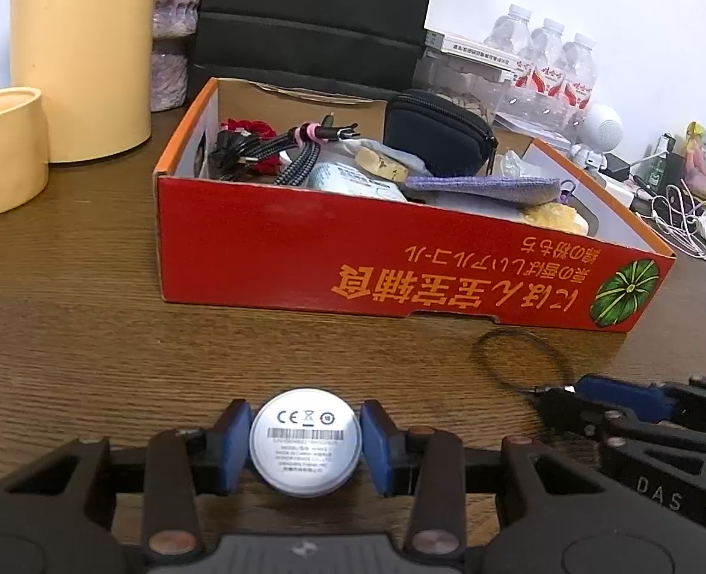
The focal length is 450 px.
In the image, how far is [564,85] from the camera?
58.6cm

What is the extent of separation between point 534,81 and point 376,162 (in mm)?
459

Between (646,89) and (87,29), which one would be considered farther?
(646,89)

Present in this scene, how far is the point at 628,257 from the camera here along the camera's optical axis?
0.809 ft

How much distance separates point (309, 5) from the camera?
436mm

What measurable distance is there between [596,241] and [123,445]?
263mm

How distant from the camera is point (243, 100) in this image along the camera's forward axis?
370 millimetres

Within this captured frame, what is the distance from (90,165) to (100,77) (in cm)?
8.0

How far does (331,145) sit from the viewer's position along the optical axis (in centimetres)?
29.3

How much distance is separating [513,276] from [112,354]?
213 millimetres

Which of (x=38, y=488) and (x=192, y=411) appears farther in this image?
(x=192, y=411)

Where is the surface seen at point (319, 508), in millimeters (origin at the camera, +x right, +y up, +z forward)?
(-11, -81, 150)

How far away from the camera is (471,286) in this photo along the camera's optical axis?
0.241 metres

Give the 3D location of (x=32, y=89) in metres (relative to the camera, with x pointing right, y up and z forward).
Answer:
(-0.252, 0.164, 0.265)

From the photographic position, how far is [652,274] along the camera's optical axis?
0.261 m

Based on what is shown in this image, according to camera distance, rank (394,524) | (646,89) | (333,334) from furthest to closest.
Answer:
(646,89)
(333,334)
(394,524)

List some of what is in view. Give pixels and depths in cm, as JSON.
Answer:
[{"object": "white puck", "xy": [305, 447], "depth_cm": 13.8}]

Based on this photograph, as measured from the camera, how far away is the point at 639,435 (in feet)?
0.466
